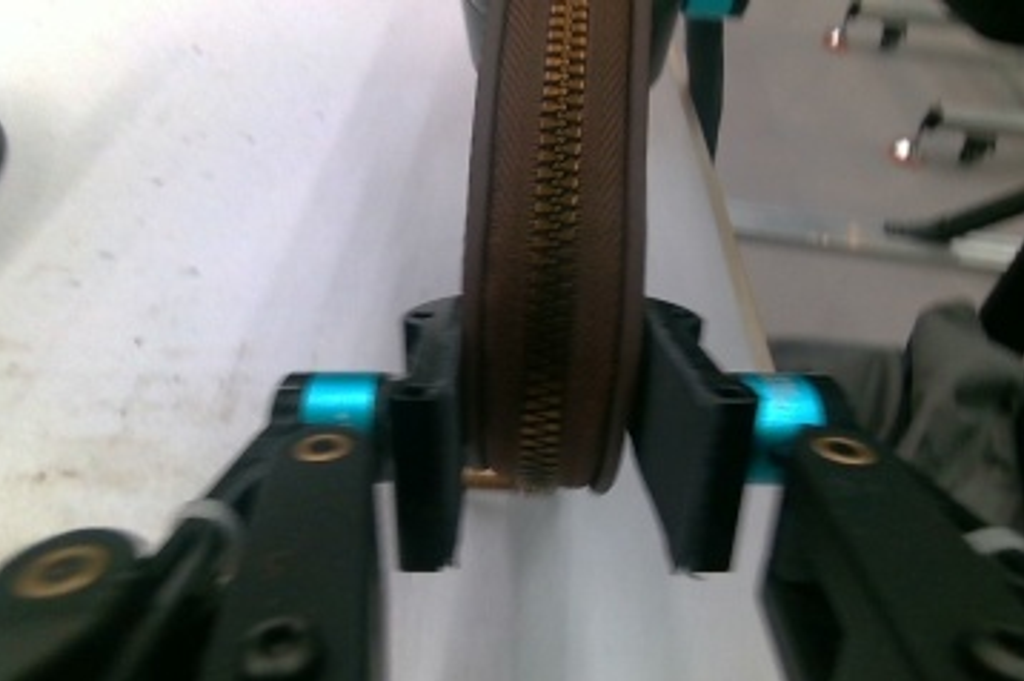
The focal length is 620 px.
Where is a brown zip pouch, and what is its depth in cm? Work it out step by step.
Location: (553, 264)
Endpoints: (468, 241), (642, 246)
Span in the image = √((642 - 468)² + (246 - 241)²) = 174 px
Actual span ≈ 2.4 cm
Distance = focal length × actual span / span in the image = 620 × 2.4 / 174 = 8.6 cm
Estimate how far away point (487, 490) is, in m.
0.171
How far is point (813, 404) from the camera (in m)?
0.083
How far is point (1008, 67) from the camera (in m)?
1.727
